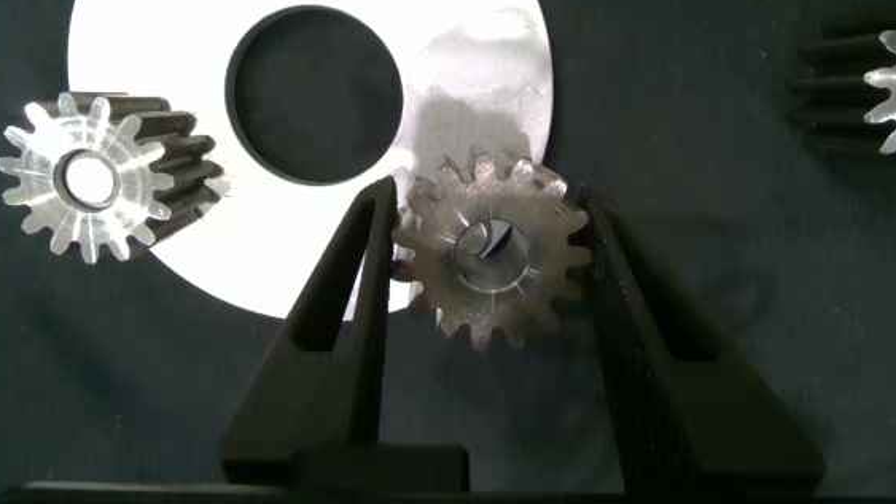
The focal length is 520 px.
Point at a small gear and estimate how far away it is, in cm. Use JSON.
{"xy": [110, 169], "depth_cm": 12.6}
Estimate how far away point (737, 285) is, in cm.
17.4
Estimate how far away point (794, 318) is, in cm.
17.8
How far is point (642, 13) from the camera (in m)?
0.153
